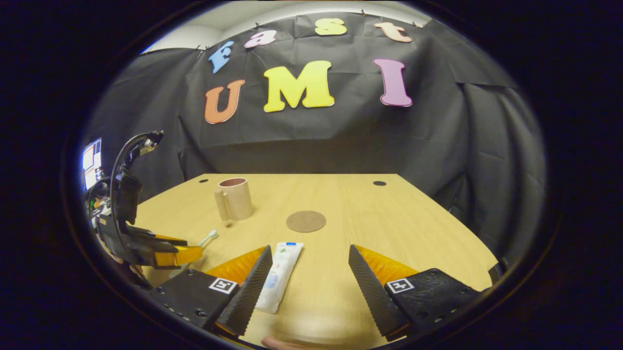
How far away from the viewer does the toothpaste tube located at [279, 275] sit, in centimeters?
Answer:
16.1cm
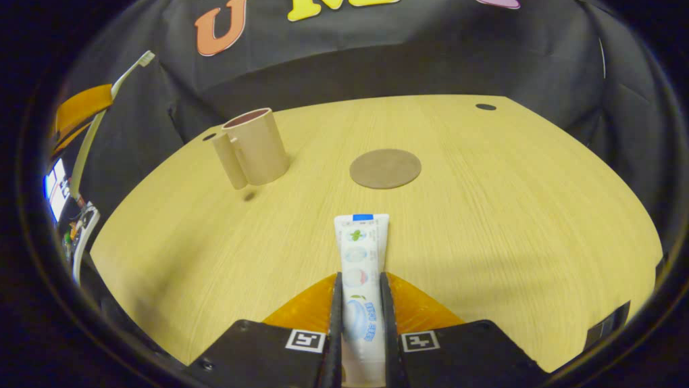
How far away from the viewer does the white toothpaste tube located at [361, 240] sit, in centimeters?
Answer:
14.8cm
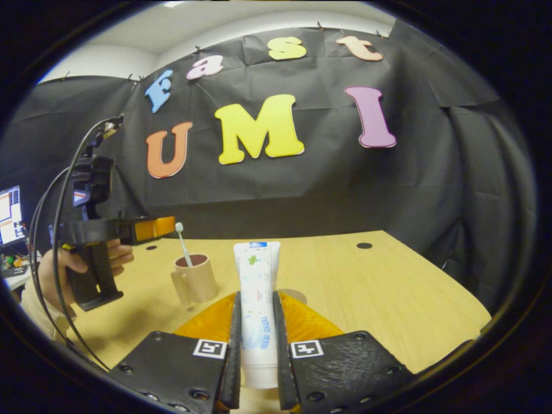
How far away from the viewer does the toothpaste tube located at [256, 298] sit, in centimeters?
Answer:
11.4cm
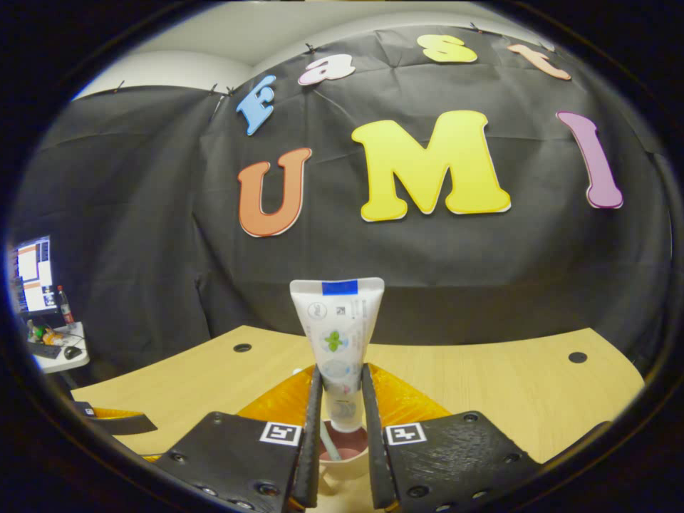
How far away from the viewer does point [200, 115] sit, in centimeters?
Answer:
90.1cm
